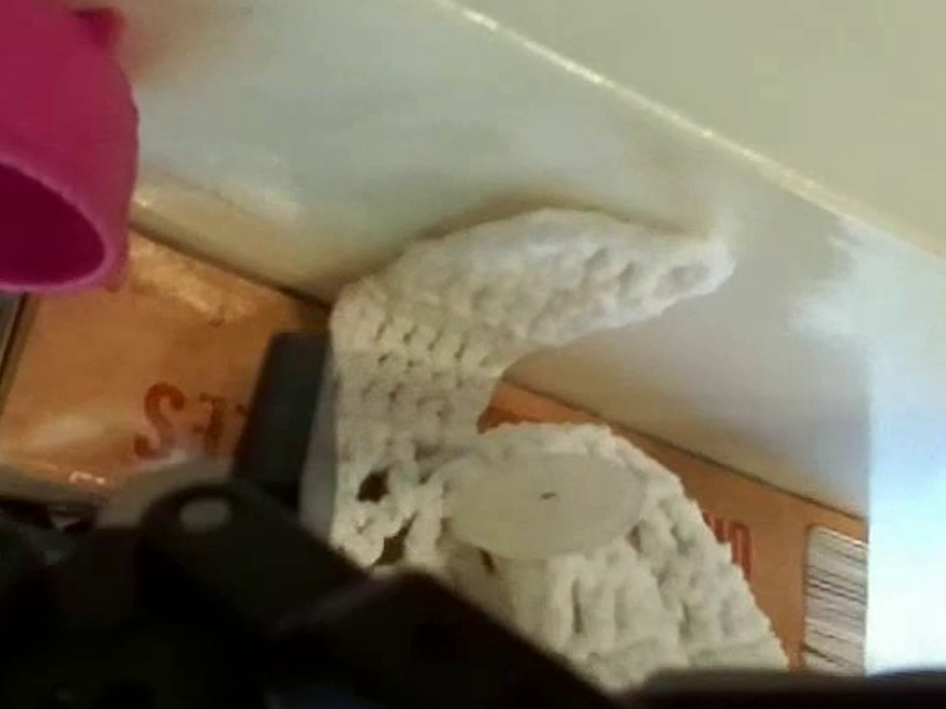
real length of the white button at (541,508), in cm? around 3.5 centimeters
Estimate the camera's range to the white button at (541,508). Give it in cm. around 23.9 centimeters
